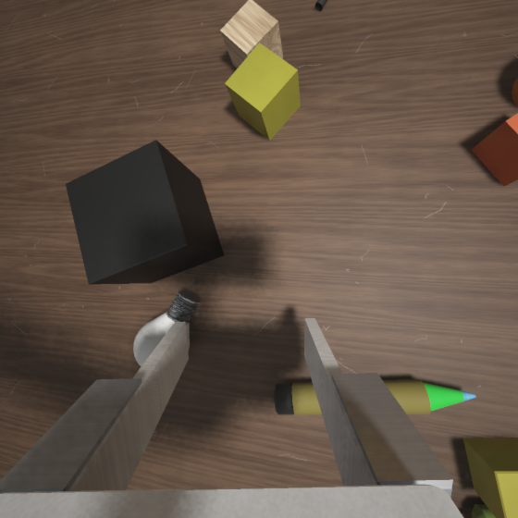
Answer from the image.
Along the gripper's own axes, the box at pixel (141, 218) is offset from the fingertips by 57 mm to the left, 64 mm up and 12 mm forward.
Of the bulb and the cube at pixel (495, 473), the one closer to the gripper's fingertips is the bulb.
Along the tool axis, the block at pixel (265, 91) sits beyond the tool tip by 47 mm.
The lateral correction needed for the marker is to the right.
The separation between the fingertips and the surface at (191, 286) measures 73 mm.
